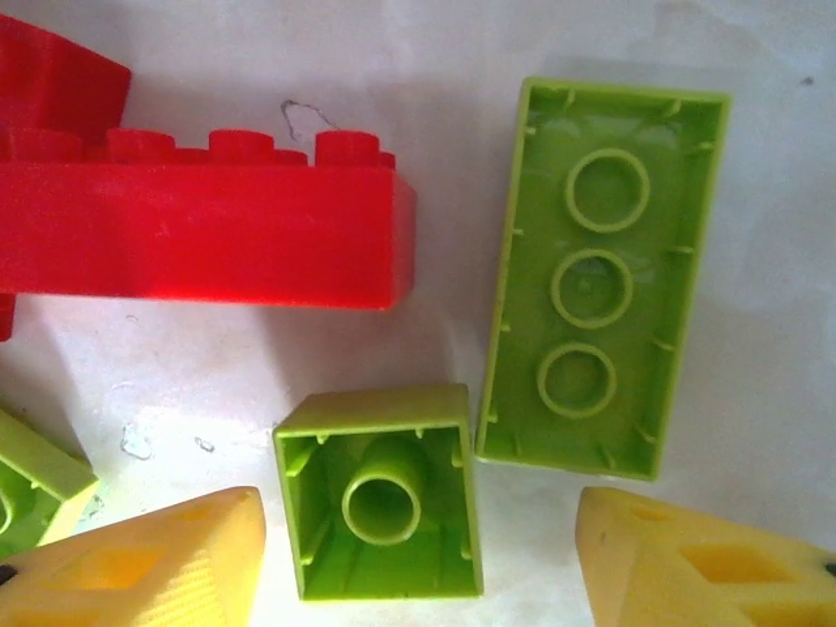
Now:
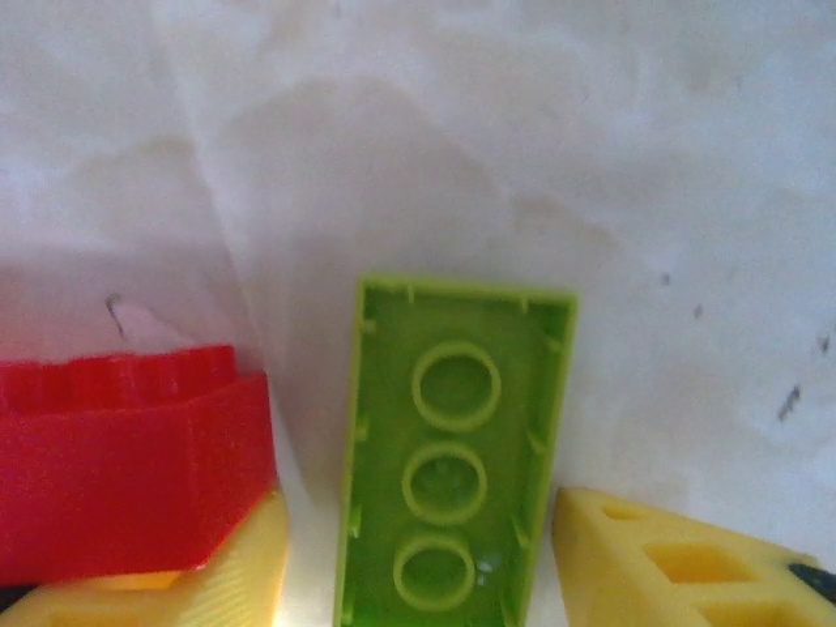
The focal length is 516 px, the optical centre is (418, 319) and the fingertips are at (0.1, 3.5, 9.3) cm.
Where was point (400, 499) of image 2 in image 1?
[547, 302]
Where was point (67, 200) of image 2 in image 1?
[258, 11]
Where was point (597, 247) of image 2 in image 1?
[737, 50]
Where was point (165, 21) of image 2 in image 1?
out of view
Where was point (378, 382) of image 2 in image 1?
[535, 185]
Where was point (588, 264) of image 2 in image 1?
[728, 67]
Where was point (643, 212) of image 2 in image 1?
[785, 8]
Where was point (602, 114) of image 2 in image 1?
out of view
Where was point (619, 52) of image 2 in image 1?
out of view
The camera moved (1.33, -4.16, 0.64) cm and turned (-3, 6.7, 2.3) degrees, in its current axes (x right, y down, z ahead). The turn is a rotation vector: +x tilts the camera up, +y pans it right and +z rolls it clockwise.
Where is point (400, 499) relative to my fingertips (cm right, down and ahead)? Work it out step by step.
In image 1: (547, 302)
Lens distortion: small
Without the rotation = (547, 302) rotated by (3, -6.7, -2.3) degrees = (483, 272)
Disparity in y = 272 - 499 = -227 px
Pixels from centre = 272 - 319 = -47 px
Depth = (focal length * move down - pixels from centre * move ahead) / disparity = (516 * (-4.16) - (-47) * 0.64) / (-227) = (-2146.56 - (-30.08)) / (-227) = -2116.48 / (-227) = 9.3 cm
Right of the camera = (x - centre x) * depth / focal length = (400 - 418) * 9.3 / 516 = -0.3 cm
Down from the camera = (y - centre y) * depth / focal length = (499 - 319) * 9.3 / 516 = 3.2 cm
Offset = (right, down, depth) - fingertips = (-0.3, 3.2, 9.3) - (0.1, 3.5, 9.3) = (-0.4, -0.3, 0.0) cm
Between the fingers? yes
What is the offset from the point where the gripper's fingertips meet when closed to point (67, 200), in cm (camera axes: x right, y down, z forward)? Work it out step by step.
In image 1: (258, 11)
Lens distortion: small
Without the rotation = (258, 11) rotated by (3, -6.7, -2.3) degrees = (168, -34)
Disparity in y = -34 - 200 = -234 px
Pixels from centre = -34 - 319 = -353 px
Depth = (focal length * move down - pixels from centre * move ahead) / disparity = (516 * (-4.16) - (-353) * 0.64) / (-234) = (-2146.56 - (-225.92)) / (-234) = -1920.64 / (-234) = 8.2 cm
Right of the camera = (x - centre x) * depth / focal length = (67 - 418) * 8.2 / 516 = -5.6 cm
Down from the camera = (y - centre y) * depth / focal length = (200 - 319) * 8.2 / 516 = -1.9 cm
Offset = (right, down, depth) - fingertips = (-5.6, -1.9, 8.2) - (0.1, 3.5, 9.3) = (-5.7, -5.4, -1.1) cm
Between the fingers? no
